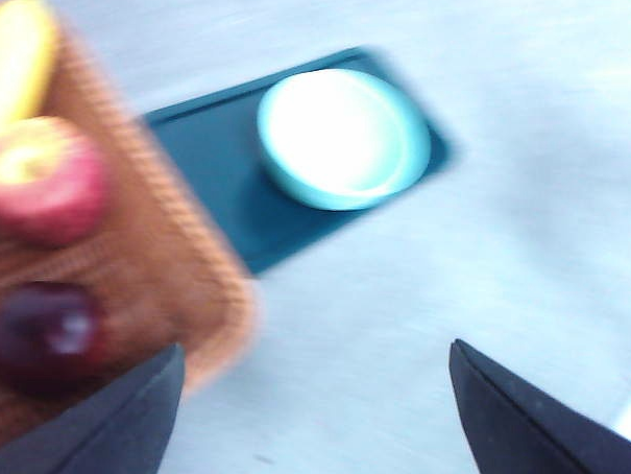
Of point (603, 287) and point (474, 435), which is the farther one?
point (603, 287)

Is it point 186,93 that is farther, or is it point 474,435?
point 186,93

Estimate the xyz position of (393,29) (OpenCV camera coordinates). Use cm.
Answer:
(8.8, -23.4, 53.9)

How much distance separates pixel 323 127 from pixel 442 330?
19.9cm

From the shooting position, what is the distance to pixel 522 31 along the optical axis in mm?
612

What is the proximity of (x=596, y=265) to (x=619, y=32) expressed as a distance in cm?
43.0

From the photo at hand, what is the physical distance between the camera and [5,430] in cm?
26.0

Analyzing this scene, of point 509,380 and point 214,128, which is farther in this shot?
point 214,128

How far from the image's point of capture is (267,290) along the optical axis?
34.8cm

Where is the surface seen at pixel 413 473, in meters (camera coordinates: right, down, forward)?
(0.066, 0.159, 0.317)

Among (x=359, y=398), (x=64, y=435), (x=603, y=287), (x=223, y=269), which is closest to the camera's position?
(x=64, y=435)

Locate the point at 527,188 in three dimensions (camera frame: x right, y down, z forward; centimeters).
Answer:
(21.4, -4.9, 47.9)

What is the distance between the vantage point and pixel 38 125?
27.1cm

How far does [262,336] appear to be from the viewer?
1.087 feet

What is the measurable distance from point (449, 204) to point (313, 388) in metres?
0.218

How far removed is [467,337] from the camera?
14.87 inches

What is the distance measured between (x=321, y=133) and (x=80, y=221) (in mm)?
215

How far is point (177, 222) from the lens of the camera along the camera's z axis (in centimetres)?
28.9

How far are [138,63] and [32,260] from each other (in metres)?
0.201

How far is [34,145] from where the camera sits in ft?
0.875

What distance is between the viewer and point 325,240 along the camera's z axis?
0.384 meters

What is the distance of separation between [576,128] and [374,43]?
9.95 inches

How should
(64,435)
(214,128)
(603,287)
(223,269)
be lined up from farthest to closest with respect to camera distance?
(603,287)
(214,128)
(223,269)
(64,435)
